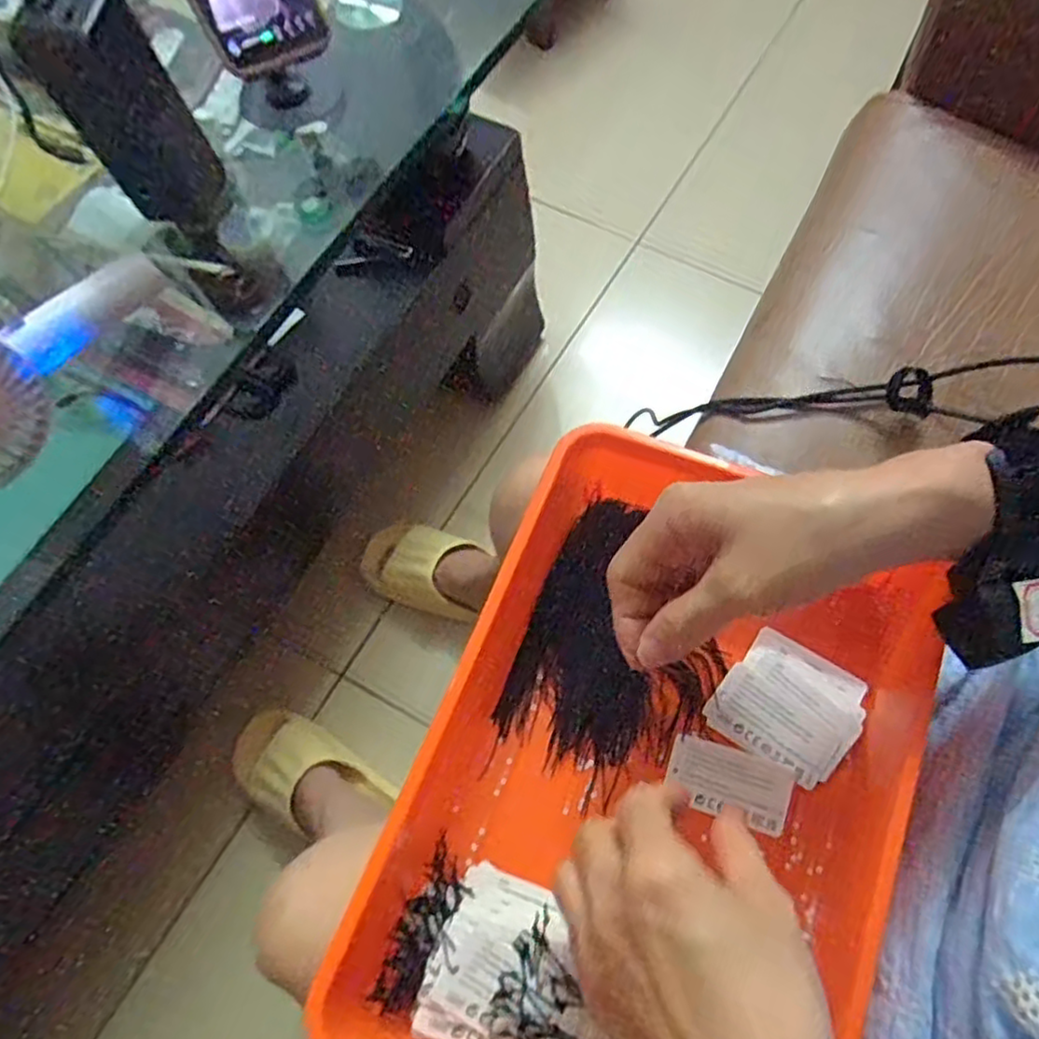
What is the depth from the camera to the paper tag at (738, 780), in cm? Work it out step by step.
Opposite edges: (668, 765), (790, 808)
True size parallel to the image plane ≈ 6.8 cm
Apparent size = √((790 - 668)² + (808 - 765)²) = 129 px
Focal length ≈ 690 px
Distance from the camera = focal length · true size / apparent size = 690 · 6.8 / 129 = 36.4 cm
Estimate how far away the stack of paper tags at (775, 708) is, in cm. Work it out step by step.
Opposite edges: (728, 671), (852, 747)
True size parallel to the image plane ≈ 7.9 cm
Apparent size = √((852 - 728)² + (747 - 671)²) = 145 px
Distance from the camera = focal length · true size / apparent size = 690 · 7.9 / 145 = 37.6 cm
